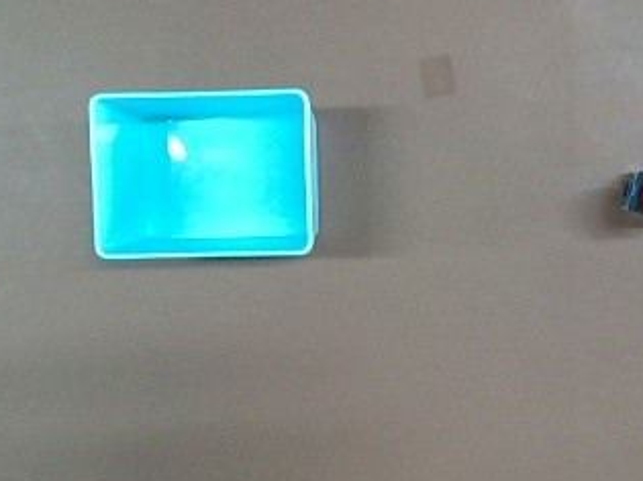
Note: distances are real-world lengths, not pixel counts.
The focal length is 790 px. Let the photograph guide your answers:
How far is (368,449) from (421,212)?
18.2 cm

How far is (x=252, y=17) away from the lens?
59.2 cm

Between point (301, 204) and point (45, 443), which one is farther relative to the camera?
point (45, 443)

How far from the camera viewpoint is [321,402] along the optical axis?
23.63 inches

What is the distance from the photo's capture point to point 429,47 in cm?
57.4

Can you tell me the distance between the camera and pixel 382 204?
1.921ft

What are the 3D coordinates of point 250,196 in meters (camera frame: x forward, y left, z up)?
(0.599, 0.051, 0.032)

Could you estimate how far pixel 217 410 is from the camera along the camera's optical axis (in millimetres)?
612

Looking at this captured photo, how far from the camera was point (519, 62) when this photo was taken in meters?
0.565

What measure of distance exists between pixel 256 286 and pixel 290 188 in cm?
7.7

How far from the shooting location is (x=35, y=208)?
62.3 cm

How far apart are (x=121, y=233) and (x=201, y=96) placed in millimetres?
114

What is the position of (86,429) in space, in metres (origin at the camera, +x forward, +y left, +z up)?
(0.627, 0.174, -0.142)

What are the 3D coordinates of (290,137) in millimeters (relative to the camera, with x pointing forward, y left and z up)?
(591, 21, 76)

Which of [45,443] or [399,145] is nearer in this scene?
[399,145]

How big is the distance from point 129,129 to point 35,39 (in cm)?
10.6

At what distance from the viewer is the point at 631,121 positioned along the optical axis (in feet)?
1.820

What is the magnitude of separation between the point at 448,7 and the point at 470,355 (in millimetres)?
258

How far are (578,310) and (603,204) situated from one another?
0.265 ft

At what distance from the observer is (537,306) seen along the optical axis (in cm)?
57.3
